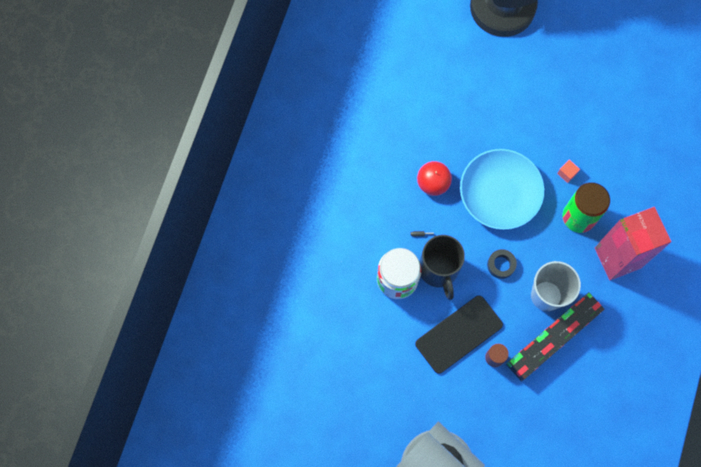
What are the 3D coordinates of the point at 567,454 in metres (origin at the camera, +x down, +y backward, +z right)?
(0.405, -2.028, 0.398)

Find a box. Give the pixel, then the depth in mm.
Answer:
(555, 336), 2047 mm

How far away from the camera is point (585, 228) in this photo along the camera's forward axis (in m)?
2.101

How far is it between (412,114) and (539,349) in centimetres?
52.8

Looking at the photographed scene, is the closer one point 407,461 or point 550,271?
point 407,461

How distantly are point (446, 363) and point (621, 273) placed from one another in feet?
1.218

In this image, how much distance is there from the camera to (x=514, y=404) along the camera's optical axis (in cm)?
205.0

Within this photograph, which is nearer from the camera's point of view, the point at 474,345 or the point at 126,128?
the point at 474,345

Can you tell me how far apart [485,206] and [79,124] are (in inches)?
51.08

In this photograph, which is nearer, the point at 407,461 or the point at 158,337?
the point at 407,461

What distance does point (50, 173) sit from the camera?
2.918 meters

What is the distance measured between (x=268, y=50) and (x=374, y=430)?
0.769m

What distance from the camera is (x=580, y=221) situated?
2.069 meters

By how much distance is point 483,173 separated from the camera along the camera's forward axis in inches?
85.04

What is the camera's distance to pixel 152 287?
1850 millimetres

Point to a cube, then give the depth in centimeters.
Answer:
[568, 171], 214.2 centimeters

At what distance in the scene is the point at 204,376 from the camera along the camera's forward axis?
205.7cm

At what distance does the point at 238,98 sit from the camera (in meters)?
2.051

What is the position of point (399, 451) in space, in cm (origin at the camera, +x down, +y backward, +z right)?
(39.9, -202.5, 8.9)
